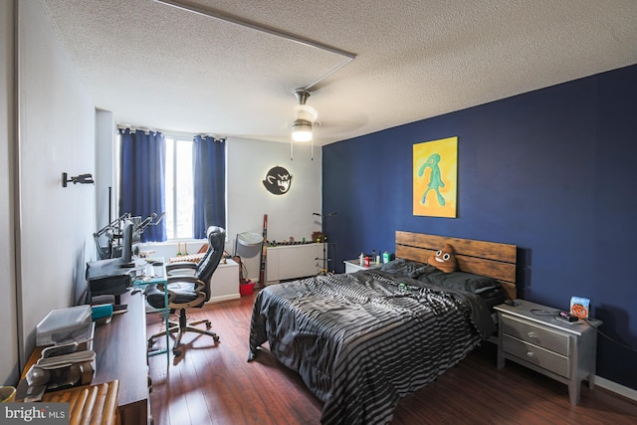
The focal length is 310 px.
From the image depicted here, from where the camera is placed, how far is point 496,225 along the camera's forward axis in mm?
3240

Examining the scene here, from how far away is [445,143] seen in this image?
3.69 m

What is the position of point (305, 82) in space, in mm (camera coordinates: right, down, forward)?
(-117, -1138, 2686)

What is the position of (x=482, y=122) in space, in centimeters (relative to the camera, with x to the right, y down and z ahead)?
(178, -97, 335)

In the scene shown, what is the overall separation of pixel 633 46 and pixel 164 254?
5.49m

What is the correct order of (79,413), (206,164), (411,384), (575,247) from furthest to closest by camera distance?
(206,164)
(575,247)
(411,384)
(79,413)

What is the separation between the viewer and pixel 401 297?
2842mm

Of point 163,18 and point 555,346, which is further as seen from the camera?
point 555,346

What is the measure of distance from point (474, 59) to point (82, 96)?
3.22 metres

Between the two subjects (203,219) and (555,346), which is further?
(203,219)

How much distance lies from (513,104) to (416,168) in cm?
127

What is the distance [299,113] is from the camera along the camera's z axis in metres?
2.90

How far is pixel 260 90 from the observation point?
2883 millimetres

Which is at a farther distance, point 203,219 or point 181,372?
point 203,219

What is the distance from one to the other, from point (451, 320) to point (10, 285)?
2745 millimetres

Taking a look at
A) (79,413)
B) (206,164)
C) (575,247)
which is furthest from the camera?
(206,164)

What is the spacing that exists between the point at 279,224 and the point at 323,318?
345 centimetres

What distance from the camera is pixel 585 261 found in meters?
2.61

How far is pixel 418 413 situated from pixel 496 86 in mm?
2816

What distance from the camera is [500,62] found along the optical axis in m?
2.31

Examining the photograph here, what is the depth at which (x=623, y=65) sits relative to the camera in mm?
2367

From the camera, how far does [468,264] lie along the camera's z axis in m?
3.39

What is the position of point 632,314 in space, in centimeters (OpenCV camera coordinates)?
(242, 78, 237)
